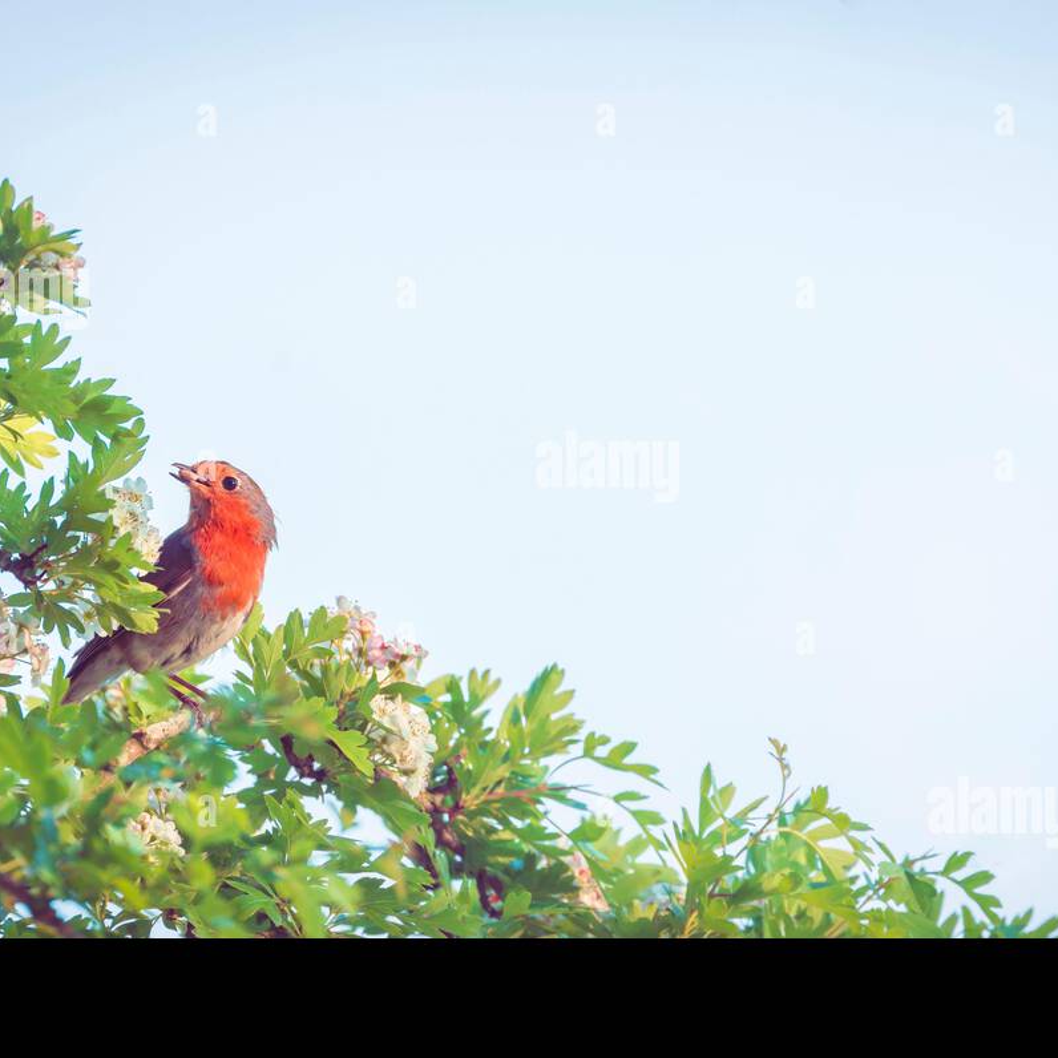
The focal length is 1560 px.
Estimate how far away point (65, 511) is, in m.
0.452
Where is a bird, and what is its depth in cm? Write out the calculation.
Location: (193, 585)
Endpoints: (69, 702), (255, 484)
Span in pixels = √((255 − 69)² + (702 − 484)²) = 287 px
Actual span ≈ 12.3 cm
Depth = focal length × actual span ÷ span in pixels = 1560 × 12.3 ÷ 287 = 66.9 cm
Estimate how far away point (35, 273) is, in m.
0.462
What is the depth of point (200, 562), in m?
0.665
